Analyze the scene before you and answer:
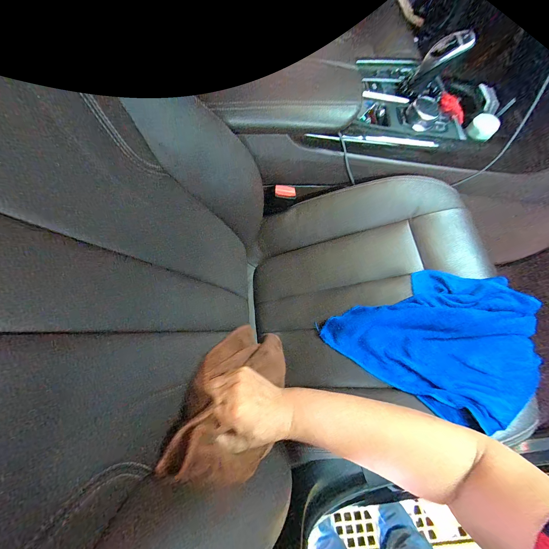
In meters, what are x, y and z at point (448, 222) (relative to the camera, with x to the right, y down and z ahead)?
(0.360, -0.107, 0.498)

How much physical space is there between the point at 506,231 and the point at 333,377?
0.58 metres

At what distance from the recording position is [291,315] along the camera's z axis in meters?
0.53

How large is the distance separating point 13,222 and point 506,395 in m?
0.64

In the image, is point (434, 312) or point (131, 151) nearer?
point (131, 151)

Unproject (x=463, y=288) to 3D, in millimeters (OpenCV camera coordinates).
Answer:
(351, 26, 447)

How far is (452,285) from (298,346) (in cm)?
32.1

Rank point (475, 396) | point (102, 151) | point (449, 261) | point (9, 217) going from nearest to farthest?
1. point (9, 217)
2. point (102, 151)
3. point (475, 396)
4. point (449, 261)

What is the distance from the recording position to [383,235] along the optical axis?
0.54 m

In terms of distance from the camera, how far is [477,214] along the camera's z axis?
28.14 inches

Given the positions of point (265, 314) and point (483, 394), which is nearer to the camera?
point (483, 394)

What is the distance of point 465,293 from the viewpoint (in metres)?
0.44

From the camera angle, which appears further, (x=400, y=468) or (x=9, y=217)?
(x=400, y=468)

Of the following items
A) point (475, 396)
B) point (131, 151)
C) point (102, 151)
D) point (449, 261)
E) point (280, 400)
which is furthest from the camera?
point (449, 261)

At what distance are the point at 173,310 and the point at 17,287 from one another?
0.444 ft

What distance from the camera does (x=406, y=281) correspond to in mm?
487

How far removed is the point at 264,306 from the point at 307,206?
249mm

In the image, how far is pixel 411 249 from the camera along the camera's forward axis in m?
0.50

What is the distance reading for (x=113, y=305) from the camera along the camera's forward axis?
8.93 inches

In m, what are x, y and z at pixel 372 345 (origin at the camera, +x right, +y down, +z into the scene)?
(0.188, 0.137, 0.460)

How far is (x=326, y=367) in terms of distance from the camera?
487 millimetres

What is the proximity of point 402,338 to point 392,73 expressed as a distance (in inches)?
22.47

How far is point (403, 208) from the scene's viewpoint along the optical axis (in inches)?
20.42
